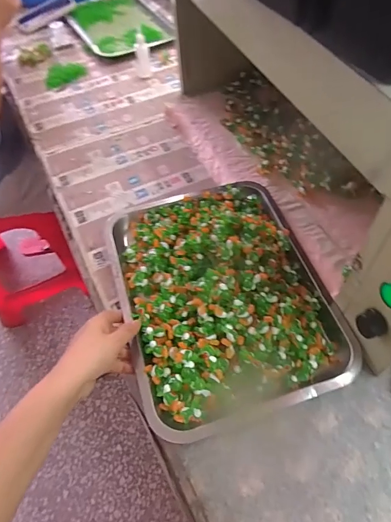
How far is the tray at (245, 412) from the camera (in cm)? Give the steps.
Opposite edges: (179, 194), (255, 420)
True size ≈ 31.4 cm
Size in pixels = √((255 - 179)² + (420 - 194)²) = 238 px
Focal length ≈ 380 px
Distance = focal length · true size / size in pixels = 380 · 31.4 / 238 = 50.1 cm
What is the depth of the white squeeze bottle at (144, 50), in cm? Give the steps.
Opposite edges: (139, 28), (145, 78)
True size ≈ 10.6 cm
Size in pixels = √((145 - 139)² + (78 - 28)²) = 50 px
Distance = focal length · true size / size in pixels = 380 · 10.6 / 50 = 80.6 cm
